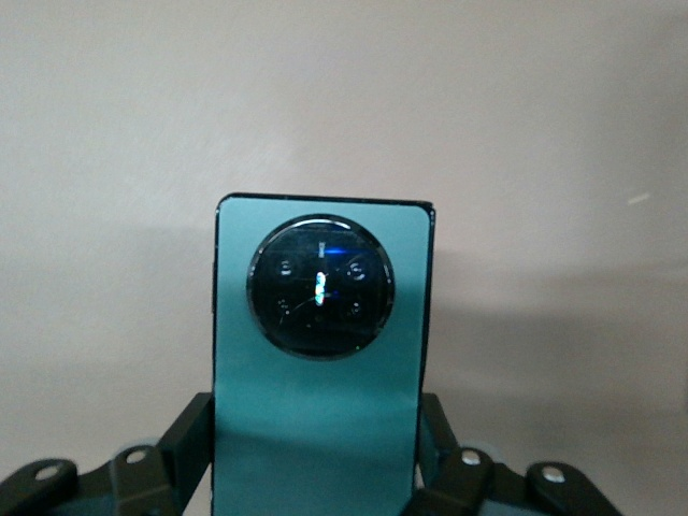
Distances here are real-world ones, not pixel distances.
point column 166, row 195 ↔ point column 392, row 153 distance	4.8 in.
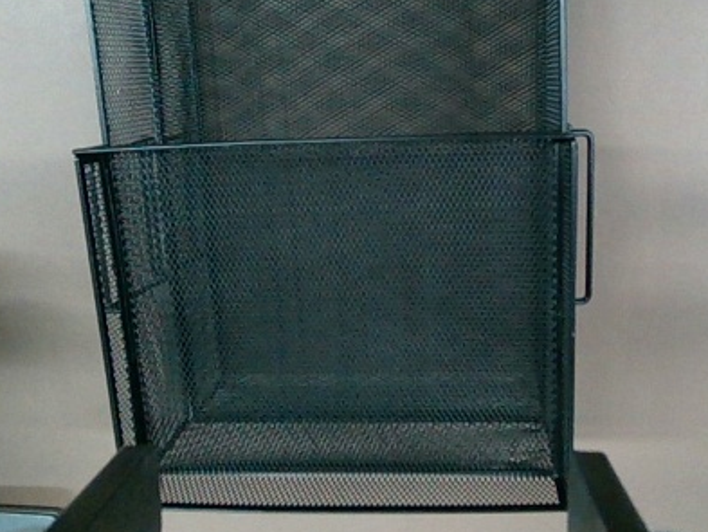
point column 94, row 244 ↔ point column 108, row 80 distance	3.5 in.
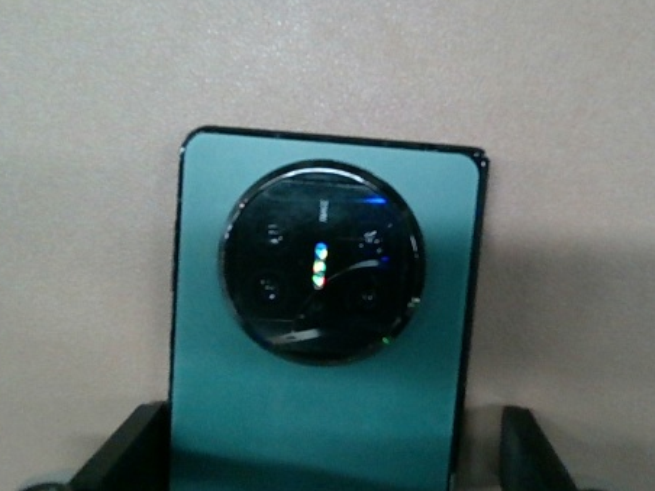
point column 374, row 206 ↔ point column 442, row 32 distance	1.8 in.
